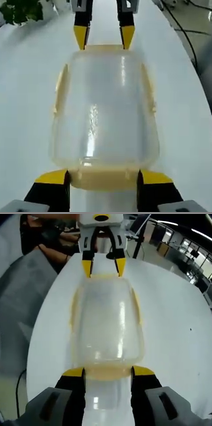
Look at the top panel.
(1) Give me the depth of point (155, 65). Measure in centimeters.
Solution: About 30.4 cm.
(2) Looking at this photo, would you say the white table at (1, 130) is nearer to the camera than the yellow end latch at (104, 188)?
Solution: no
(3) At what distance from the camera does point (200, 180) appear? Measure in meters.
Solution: Point (200, 180) sits about 0.169 m away.
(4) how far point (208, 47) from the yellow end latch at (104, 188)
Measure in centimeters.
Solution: Best guess: 35.5 cm.
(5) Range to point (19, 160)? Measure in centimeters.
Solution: It's about 23.6 cm away.
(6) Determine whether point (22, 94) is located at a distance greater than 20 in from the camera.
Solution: no
